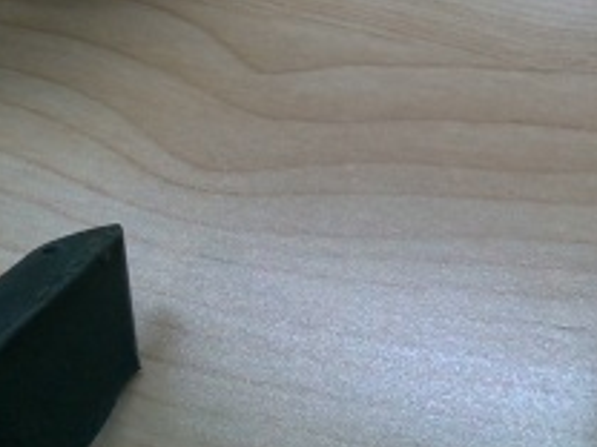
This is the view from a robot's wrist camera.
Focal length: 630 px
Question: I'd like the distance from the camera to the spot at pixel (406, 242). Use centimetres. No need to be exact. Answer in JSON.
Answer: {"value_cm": 11}

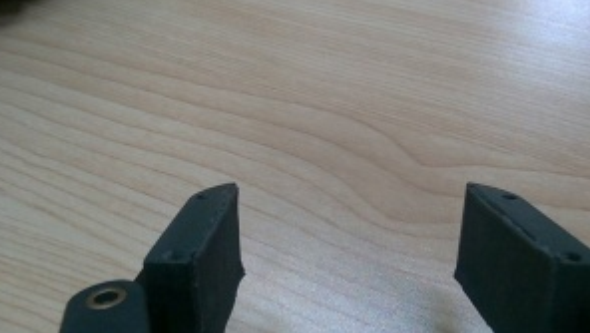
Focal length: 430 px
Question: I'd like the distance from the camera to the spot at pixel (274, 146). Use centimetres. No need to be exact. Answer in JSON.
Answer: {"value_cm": 16}

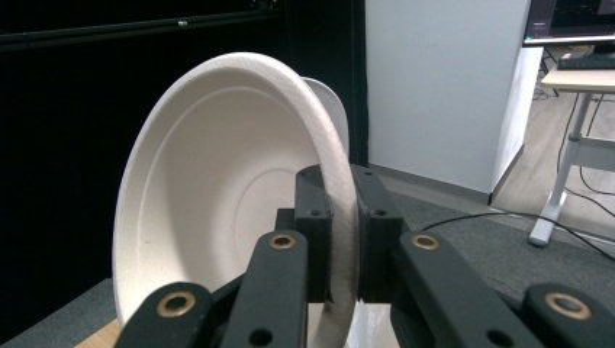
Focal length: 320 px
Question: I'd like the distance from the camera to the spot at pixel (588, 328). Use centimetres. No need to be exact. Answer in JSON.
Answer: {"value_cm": 5}

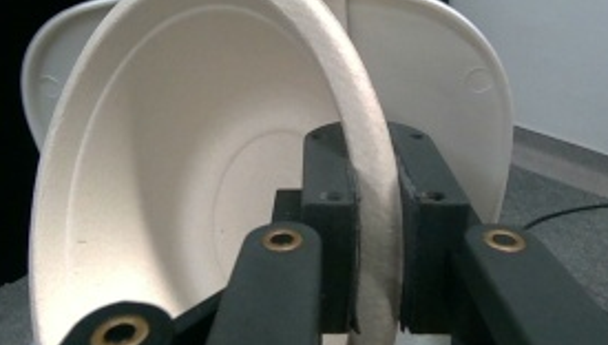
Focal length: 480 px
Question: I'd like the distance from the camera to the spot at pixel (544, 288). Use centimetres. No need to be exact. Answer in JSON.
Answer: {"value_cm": 6}

